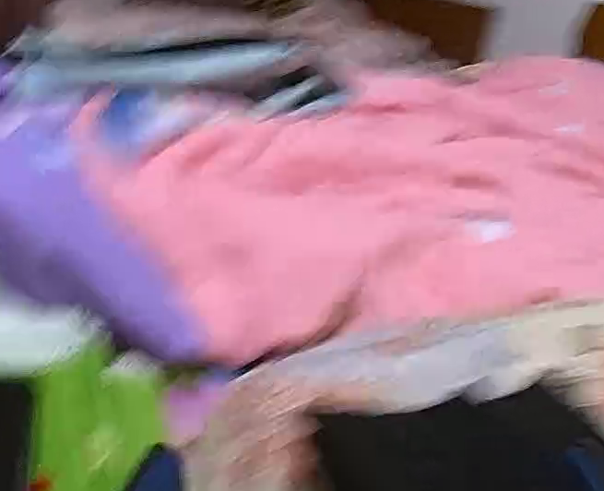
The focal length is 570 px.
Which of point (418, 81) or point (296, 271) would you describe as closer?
point (296, 271)

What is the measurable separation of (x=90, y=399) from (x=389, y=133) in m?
0.57

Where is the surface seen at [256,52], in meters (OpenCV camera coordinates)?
(-0.061, -0.243, 0.687)

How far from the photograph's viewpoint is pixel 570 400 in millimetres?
249

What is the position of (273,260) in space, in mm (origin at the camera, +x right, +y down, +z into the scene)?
(-22, 11, 435)

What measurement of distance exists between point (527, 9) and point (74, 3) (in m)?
2.27

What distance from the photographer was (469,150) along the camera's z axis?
2.833 ft

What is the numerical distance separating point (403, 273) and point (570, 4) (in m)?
2.20

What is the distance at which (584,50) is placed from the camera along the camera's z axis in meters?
1.91

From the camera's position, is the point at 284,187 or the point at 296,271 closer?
the point at 296,271

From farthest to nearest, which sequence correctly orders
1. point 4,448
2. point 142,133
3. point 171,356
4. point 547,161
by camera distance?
point 547,161 → point 142,133 → point 171,356 → point 4,448

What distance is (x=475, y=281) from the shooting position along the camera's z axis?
0.50 m

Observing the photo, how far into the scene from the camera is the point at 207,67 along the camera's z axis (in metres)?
0.65

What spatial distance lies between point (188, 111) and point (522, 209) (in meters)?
0.42

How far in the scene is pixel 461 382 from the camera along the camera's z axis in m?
0.25

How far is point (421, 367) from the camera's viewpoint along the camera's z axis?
25.1 cm

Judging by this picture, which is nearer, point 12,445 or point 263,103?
point 12,445

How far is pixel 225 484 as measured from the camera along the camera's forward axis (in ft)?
0.69

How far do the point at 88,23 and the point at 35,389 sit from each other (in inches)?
91.28

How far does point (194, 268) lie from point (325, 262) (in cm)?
10.1

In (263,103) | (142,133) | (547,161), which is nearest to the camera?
(142,133)

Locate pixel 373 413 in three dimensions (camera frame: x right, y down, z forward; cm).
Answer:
(2.5, 6.1, 19.8)

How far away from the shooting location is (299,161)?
62.4cm
